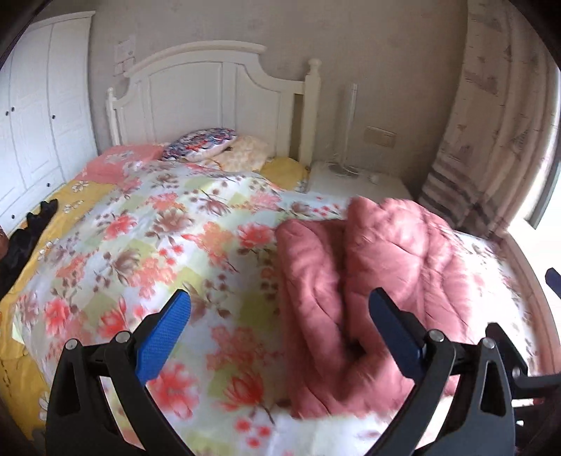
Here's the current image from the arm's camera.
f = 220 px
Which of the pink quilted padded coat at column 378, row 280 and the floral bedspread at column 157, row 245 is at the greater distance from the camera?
the floral bedspread
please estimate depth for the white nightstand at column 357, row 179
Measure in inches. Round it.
around 41 in
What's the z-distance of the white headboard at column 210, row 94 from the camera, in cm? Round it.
around 103 cm
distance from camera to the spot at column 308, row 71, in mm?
around 887 mm
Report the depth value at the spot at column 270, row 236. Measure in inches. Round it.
around 17 in
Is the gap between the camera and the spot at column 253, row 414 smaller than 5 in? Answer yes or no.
no
